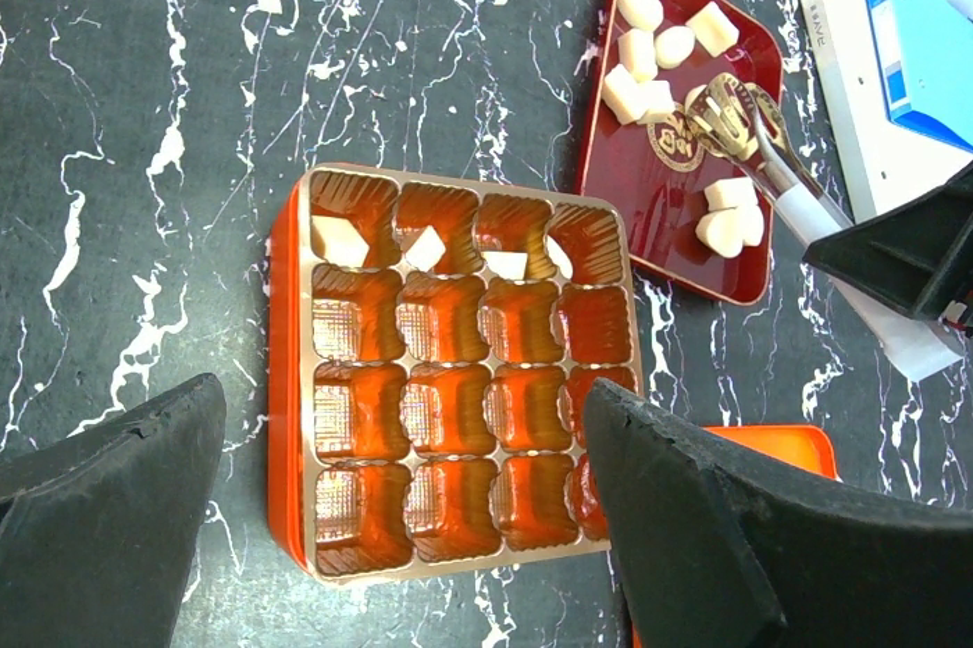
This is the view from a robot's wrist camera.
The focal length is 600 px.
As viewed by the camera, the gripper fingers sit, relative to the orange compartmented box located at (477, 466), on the left.
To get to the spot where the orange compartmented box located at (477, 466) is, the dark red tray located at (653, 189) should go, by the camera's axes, 6 in left, 6 in down and 5 in back.
